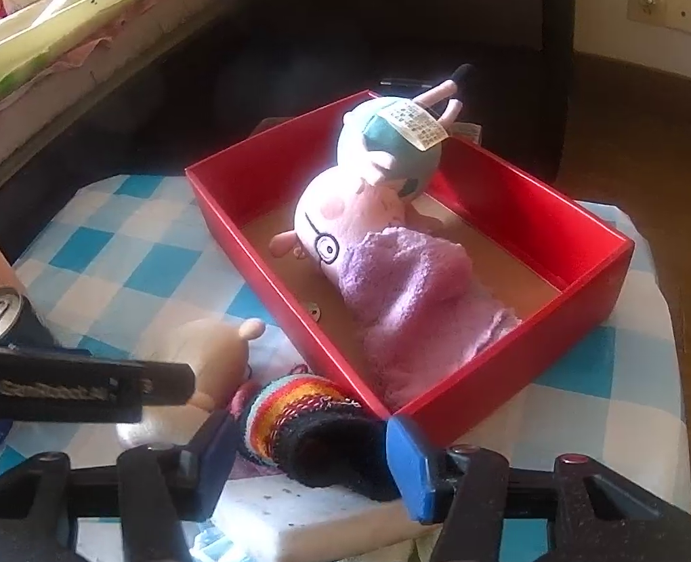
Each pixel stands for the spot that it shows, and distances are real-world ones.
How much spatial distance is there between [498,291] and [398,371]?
4.01 inches

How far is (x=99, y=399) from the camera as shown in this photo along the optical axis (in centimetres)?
13.9

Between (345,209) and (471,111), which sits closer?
(345,209)

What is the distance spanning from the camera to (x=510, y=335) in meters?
0.235

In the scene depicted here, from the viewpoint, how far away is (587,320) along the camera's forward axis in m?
0.286

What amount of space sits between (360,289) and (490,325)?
0.275ft

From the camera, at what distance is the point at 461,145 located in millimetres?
363

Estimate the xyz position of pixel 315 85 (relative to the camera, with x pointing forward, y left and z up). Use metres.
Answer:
(0.864, 0.050, 0.354)

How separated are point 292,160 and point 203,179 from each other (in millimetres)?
82

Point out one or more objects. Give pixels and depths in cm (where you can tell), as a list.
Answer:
- pink pig plush (373, 194): 32.0 cm
- lilac cloth (414, 297): 29.7 cm
- worktop (143, 270): 41.4 cm
- white sponge-like block (306, 520): 16.9 cm
- red box (563, 304): 24.8 cm
- striped knit sock (306, 422)

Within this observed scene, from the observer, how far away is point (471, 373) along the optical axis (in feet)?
0.751

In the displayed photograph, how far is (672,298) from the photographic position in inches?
24.86

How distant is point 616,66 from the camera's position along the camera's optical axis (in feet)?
3.079

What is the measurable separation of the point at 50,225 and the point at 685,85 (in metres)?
1.228

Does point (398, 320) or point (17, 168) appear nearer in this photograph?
point (398, 320)

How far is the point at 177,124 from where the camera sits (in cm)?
70.8

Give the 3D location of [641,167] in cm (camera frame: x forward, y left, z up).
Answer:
(83.6, -57.3, 22.2)

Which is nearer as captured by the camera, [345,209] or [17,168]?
[345,209]
